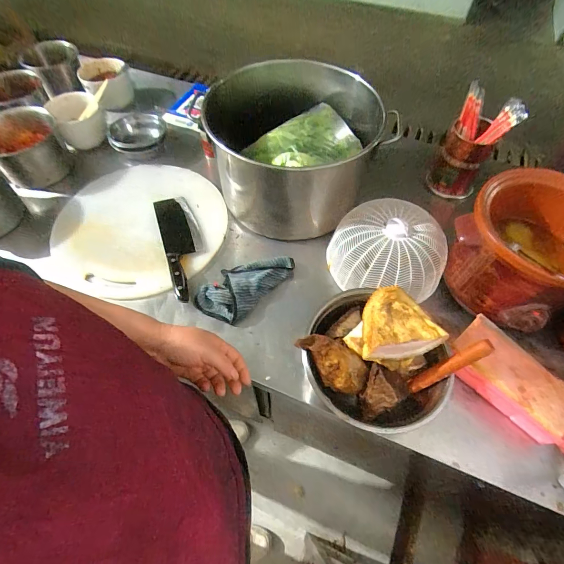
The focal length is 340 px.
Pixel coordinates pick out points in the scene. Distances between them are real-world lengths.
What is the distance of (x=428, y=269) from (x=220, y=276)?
0.415m

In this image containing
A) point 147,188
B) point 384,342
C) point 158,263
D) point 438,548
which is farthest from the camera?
point 438,548

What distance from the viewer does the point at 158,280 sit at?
716 mm

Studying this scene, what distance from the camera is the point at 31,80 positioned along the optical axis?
99.3 cm

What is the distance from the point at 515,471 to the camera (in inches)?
21.71

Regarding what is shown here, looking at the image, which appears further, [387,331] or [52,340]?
[387,331]

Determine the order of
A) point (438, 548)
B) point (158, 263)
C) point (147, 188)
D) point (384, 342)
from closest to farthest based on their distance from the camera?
point (384, 342) < point (158, 263) < point (147, 188) < point (438, 548)

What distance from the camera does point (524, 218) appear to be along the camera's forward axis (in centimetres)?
63.2

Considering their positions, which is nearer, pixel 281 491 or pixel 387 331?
pixel 387 331

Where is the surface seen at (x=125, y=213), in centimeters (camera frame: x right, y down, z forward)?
(-37.9, -16.6, 82.8)

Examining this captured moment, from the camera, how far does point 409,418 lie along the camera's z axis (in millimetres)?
536

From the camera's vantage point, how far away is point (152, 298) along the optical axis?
2.317 feet

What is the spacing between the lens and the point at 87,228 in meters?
0.820

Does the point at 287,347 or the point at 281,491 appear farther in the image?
the point at 281,491

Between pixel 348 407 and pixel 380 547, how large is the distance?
917mm

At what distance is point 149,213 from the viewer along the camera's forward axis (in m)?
0.824

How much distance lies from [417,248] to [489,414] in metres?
0.314

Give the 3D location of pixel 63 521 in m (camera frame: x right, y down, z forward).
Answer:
(-0.093, 0.102, 0.144)

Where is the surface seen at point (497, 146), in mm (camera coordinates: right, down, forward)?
(460, -291, 728)

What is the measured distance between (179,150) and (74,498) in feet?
3.022

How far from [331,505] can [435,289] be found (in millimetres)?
923

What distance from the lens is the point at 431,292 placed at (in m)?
0.698

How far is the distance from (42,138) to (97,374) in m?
0.983
